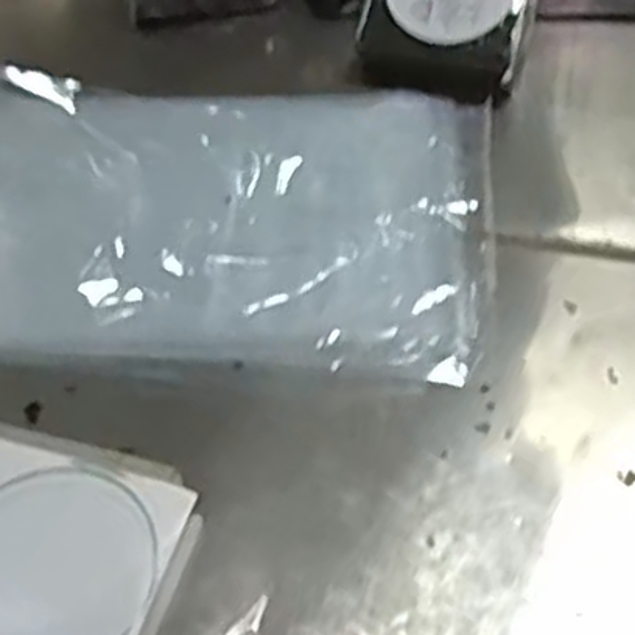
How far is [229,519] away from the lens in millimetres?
865

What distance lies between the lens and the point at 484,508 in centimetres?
85.4

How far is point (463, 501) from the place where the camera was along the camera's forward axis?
85.7 centimetres

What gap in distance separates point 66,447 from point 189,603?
6.27 inches

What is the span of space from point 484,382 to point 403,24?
1.488 feet

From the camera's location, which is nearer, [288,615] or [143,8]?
[288,615]

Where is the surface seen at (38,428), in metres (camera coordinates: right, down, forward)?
(-0.237, 0.092, 0.921)

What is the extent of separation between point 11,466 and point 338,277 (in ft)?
1.109

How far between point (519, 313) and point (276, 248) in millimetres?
242

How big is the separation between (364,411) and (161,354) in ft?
0.628

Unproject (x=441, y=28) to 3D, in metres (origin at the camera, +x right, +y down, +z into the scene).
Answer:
(0.139, -0.323, 1.156)

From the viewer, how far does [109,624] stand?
775 mm

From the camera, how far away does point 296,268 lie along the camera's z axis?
1022 millimetres

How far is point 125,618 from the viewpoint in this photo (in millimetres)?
781

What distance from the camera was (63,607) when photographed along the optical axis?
77.9 centimetres

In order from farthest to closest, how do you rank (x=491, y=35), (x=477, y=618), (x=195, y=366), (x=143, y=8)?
(x=143, y=8)
(x=491, y=35)
(x=195, y=366)
(x=477, y=618)

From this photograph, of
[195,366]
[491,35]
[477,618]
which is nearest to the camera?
[477,618]

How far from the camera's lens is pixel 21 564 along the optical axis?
0.803m

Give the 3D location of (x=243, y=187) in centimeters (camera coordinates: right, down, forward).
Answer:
(-7.6, -13.5, 108.9)

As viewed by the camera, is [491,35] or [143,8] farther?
[143,8]

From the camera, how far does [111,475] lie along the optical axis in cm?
85.6

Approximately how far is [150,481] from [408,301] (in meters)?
0.287
